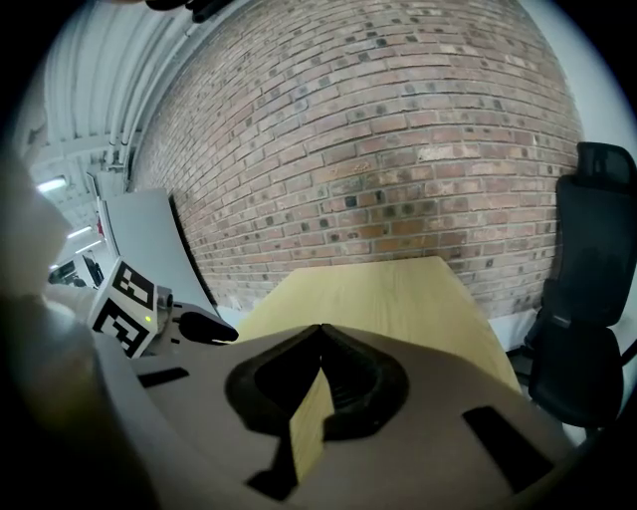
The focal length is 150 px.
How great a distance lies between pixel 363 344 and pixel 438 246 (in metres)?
0.572

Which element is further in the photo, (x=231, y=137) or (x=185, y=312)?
(x=231, y=137)

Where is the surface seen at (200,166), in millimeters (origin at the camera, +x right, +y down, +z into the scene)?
(-738, -513, 713)

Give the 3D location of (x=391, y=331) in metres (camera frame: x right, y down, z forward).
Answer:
(0.142, 0.161, 0.257)

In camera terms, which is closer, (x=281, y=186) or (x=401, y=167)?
(x=401, y=167)

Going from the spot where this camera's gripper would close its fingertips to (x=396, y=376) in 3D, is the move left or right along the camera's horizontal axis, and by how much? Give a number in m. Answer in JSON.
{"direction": "right", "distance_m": 0.038}

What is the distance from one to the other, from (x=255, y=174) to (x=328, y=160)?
347mm

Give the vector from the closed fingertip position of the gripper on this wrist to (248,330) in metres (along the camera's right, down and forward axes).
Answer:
(-0.187, 0.166, 0.250)

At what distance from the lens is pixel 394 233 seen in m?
0.511

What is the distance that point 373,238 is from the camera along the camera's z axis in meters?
0.546

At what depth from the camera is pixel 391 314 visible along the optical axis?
0.300 m

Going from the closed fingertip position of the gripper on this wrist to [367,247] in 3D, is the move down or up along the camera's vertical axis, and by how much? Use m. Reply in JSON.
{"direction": "up", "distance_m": 0.061}

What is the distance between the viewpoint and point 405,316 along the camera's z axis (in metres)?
0.281

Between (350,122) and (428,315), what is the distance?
0.607m

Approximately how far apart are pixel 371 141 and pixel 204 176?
93.0cm

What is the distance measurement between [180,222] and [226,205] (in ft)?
2.402

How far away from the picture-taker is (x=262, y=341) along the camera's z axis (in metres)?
0.079

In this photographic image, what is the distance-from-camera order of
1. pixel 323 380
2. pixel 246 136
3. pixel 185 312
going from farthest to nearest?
pixel 246 136 → pixel 323 380 → pixel 185 312

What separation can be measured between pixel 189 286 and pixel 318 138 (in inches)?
55.58

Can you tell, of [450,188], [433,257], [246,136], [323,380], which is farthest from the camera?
[246,136]

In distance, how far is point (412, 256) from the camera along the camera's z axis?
1.687 feet

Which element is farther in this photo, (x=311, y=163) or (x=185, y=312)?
(x=311, y=163)

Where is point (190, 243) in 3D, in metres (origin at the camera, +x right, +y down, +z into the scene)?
(-1.102, -0.052, 1.047)

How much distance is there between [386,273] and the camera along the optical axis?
18.37 inches

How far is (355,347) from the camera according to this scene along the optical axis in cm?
7.1

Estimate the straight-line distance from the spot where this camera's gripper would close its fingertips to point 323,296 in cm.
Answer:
34.4

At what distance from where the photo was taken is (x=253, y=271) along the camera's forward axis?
2.795 ft
